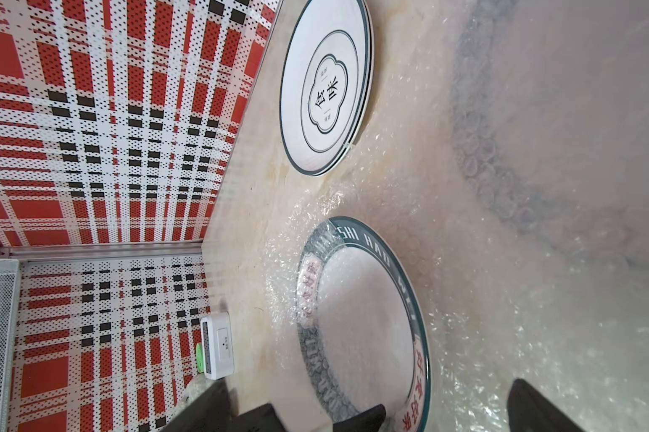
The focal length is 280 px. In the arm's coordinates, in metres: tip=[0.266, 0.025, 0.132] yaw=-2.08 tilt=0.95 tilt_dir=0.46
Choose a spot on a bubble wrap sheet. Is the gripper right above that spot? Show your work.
Bubble wrap sheet: at (588, 286)
Where the gripper would land: (511, 332)
Gap right in the image ≈ 0.038 m
Gap up in the image ≈ 0.030 m
Image right, in the arm's axes = (cos(yaw), sin(yaw)) = (cos(-2.08), sin(-2.08)) = (-0.487, -0.873)
Image up, in the arm's axes = (-sin(yaw), cos(yaw)) = (0.873, -0.487)
Move = gap right × image right + gap up × image up = 0.038 × (-0.487, -0.873) + 0.030 × (0.873, -0.487) = (0.008, -0.048) m
Target = tip + move = (0.266, 0.025) + (0.008, -0.048) = (0.274, -0.023) m
Distance to move = √(0.008² + (-0.048)²) = 0.049 m
Lined up (within 0.02 m)? 0.049 ≥ 0.02, so no
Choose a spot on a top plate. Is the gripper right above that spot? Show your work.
Top plate: at (328, 61)
Where the gripper would land: (511, 332)
Gap right in the image ≈ -0.180 m
Gap up in the image ≈ 0.234 m
Image right, in the arm's axes = (cos(yaw), sin(yaw)) = (cos(-2.08), sin(-2.08)) = (-0.487, -0.873)
Image up, in the arm's axes = (-sin(yaw), cos(yaw)) = (0.873, -0.487)
Move = gap right × image right + gap up × image up = -0.180 × (-0.487, -0.873) + 0.234 × (0.873, -0.487) = (0.292, 0.043) m
Target = tip + move = (0.266, 0.025) + (0.292, 0.043) = (0.558, 0.068) m
Distance to move = √(0.292² + 0.043²) = 0.295 m
Lined up (within 0.02 m)? 0.295 ≥ 0.02, so no
